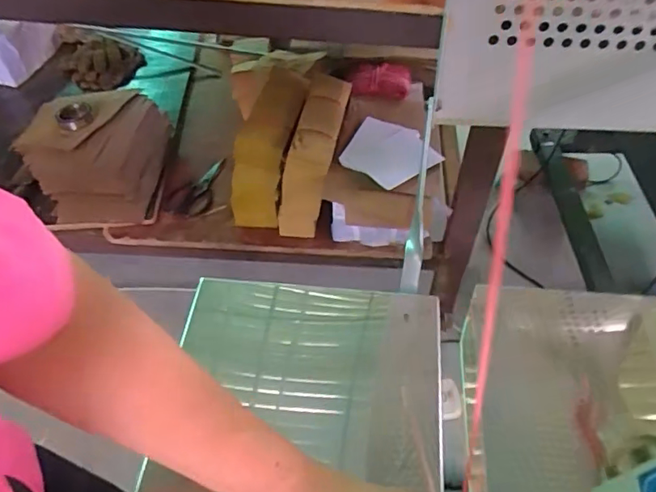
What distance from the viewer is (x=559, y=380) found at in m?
0.941

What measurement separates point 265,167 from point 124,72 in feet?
2.112

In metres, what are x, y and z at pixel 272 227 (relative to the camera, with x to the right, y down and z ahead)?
(-0.113, -0.038, 1.092)

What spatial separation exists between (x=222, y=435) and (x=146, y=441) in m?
0.047

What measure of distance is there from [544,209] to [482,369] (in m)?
1.279

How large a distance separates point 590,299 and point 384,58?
65.5cm

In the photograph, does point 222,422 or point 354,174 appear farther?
point 354,174

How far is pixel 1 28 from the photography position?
1308mm

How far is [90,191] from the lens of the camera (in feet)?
3.554

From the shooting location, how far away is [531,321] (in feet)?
3.079

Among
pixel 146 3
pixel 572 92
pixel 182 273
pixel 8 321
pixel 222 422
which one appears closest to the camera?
pixel 8 321

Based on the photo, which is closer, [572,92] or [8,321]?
[8,321]

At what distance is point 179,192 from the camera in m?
1.181

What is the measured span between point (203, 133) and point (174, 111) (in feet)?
0.304

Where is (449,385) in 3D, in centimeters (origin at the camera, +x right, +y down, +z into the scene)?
(29.0, 33.3, 123.6)

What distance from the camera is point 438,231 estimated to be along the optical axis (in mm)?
1067

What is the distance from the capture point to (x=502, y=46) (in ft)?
1.833

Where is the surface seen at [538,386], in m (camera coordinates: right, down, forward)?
(0.397, 0.265, 0.963)

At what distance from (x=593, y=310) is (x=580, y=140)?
810 mm

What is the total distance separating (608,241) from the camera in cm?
159.8

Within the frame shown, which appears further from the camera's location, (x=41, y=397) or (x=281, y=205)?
(x=281, y=205)

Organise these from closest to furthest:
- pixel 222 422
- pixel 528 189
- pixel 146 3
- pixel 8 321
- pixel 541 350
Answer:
pixel 8 321 → pixel 222 422 → pixel 146 3 → pixel 541 350 → pixel 528 189

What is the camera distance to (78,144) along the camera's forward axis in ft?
3.658
